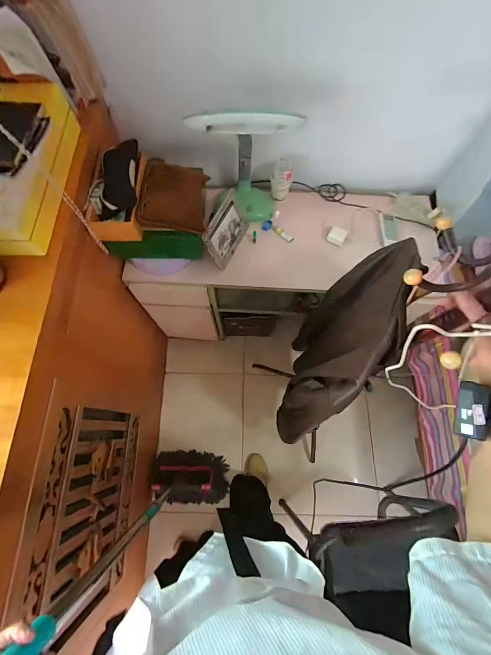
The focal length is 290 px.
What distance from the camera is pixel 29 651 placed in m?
0.288

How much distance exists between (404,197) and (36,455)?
129.6 centimetres

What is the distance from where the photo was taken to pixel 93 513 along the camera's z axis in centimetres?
76.7

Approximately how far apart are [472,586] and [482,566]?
0.118ft

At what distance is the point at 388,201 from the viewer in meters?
0.997

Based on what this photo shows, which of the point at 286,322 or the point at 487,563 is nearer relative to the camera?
the point at 487,563

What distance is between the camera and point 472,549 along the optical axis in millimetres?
284

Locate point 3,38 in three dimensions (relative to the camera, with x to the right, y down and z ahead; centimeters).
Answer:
(-46.1, -55.1, 55.2)

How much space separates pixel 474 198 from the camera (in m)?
0.931

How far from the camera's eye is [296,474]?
1303 mm

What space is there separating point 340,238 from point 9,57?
89.5 cm

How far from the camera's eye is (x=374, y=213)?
3.239 feet

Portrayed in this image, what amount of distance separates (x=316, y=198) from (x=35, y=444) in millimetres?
1052

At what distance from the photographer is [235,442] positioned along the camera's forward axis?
1.355 meters

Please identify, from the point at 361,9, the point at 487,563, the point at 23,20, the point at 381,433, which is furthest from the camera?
the point at 381,433

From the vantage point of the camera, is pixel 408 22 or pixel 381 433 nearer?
pixel 408 22

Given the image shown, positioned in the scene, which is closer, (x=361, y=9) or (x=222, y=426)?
(x=361, y=9)

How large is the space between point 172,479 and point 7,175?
1215 mm

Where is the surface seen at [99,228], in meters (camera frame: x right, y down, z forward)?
(-0.378, -0.255, 0.748)

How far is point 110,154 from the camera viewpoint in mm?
711

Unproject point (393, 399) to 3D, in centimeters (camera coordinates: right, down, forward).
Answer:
(63.6, 31.1, 124.9)

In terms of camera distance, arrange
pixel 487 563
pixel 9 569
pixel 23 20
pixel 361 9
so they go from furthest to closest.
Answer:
pixel 361 9 → pixel 23 20 → pixel 9 569 → pixel 487 563

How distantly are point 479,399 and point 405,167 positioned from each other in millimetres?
961
